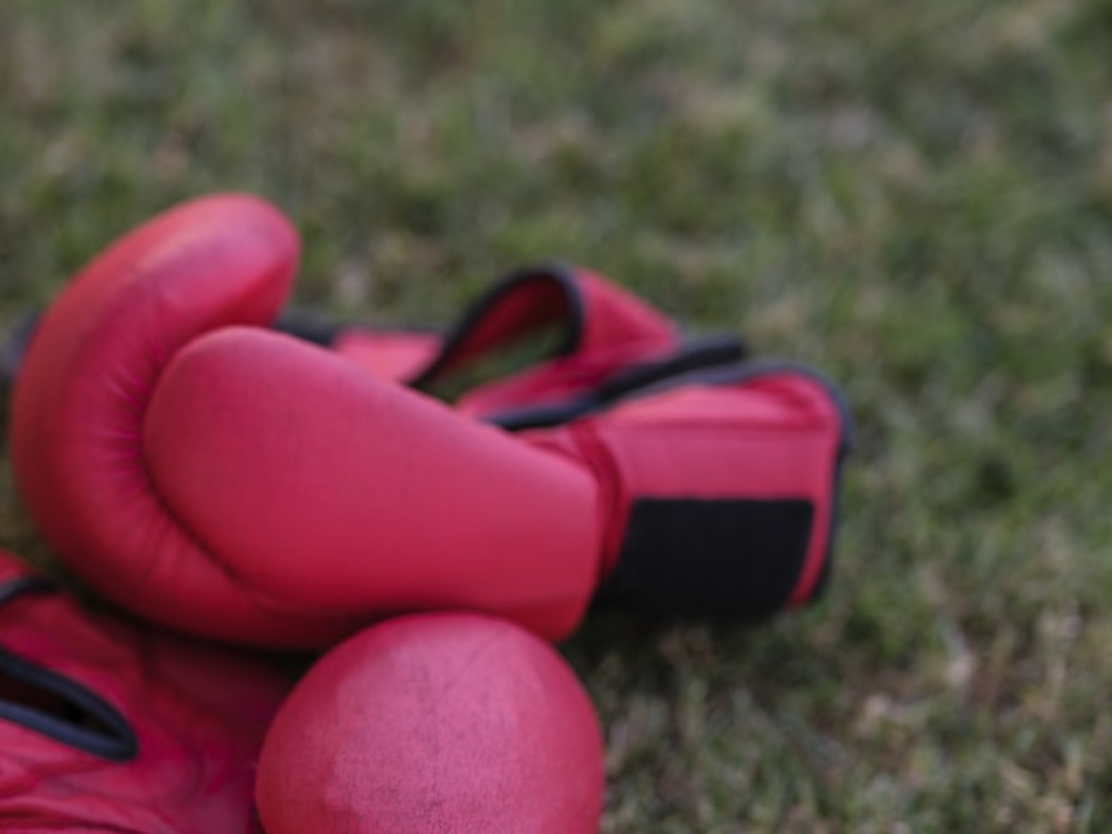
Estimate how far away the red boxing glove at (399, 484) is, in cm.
81.4
